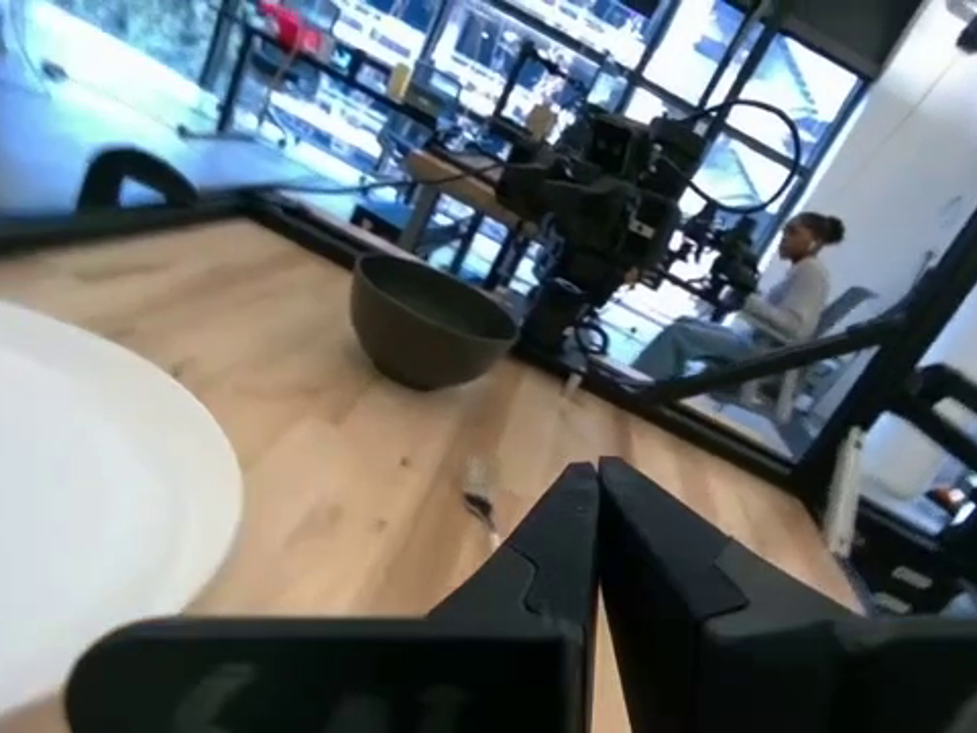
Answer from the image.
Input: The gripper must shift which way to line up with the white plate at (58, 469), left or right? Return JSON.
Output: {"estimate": "left"}
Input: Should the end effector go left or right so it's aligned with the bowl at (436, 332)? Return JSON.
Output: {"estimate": "left"}
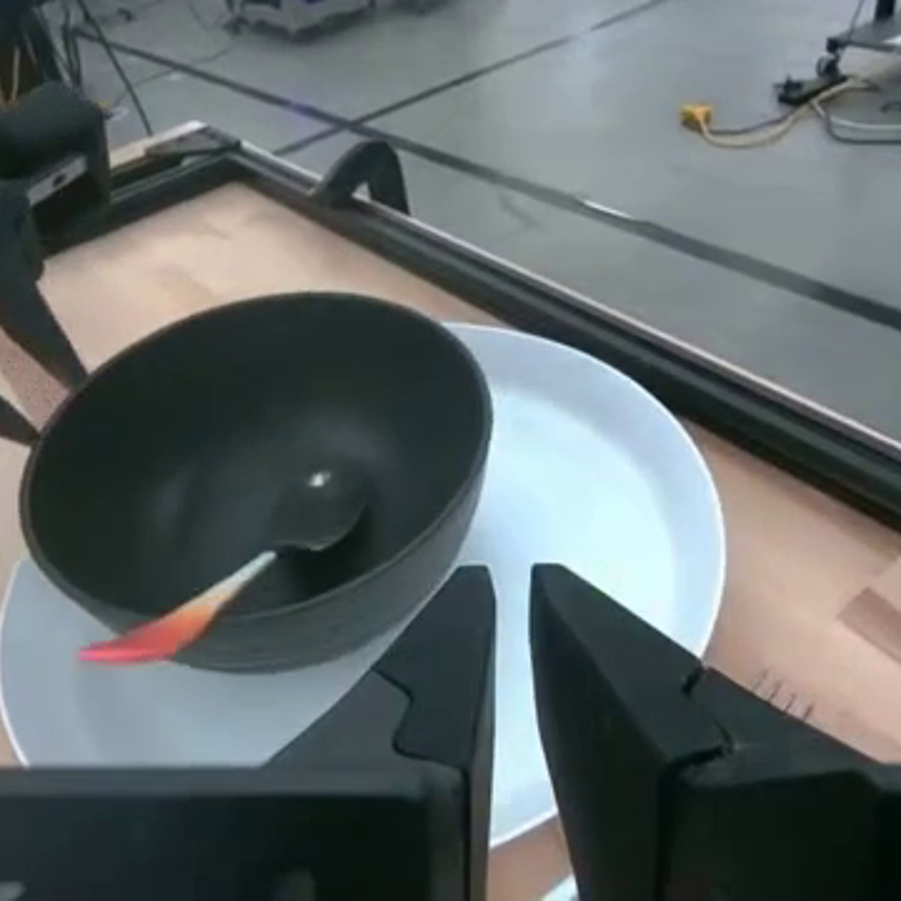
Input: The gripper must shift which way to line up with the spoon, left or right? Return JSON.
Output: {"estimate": "left"}
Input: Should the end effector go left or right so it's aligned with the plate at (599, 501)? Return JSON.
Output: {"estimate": "right"}
